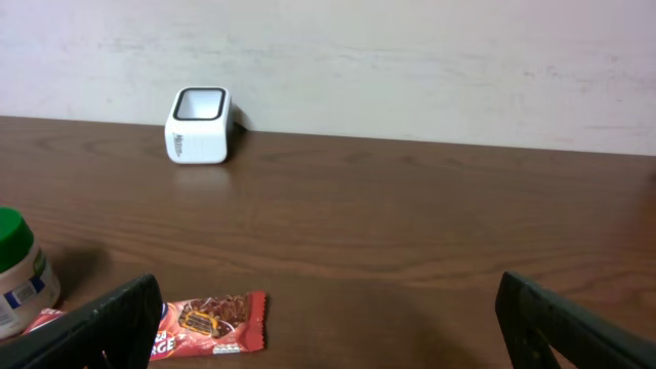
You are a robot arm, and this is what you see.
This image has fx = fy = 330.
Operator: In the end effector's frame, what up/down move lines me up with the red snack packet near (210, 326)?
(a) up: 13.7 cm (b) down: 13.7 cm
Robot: b
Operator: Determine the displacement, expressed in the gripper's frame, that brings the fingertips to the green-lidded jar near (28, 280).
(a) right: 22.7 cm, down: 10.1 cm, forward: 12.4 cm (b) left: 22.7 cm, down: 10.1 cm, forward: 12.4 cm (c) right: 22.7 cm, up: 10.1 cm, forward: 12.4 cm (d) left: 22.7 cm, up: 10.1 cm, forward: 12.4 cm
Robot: b
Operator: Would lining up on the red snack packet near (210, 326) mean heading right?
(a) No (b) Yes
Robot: a
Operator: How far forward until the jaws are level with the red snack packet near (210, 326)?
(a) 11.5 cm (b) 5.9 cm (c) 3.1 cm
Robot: a
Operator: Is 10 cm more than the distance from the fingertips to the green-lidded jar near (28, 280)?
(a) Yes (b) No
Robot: b
